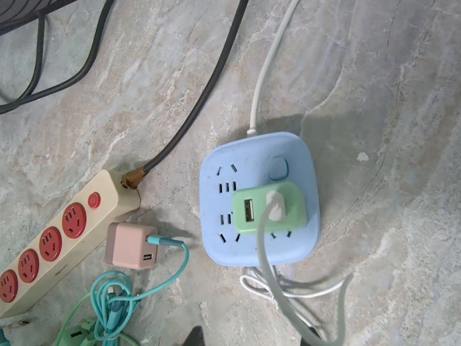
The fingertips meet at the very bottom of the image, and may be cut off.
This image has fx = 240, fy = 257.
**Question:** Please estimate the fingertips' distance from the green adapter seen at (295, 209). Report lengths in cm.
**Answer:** Around 7.8 centimeters

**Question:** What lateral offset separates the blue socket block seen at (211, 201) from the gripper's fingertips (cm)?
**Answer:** Left 3.3 centimeters

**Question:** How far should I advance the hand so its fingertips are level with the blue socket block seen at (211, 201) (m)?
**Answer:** Around 0.122 meters

